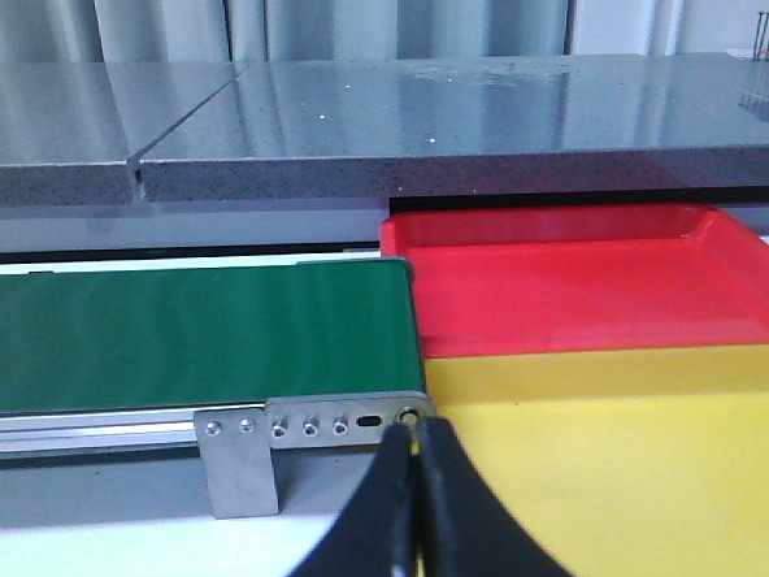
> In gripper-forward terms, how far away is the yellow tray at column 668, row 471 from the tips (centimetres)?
19.9
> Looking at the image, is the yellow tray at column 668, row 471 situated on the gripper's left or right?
right
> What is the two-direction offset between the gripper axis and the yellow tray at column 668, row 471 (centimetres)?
13.6 to the right, 14.1 down
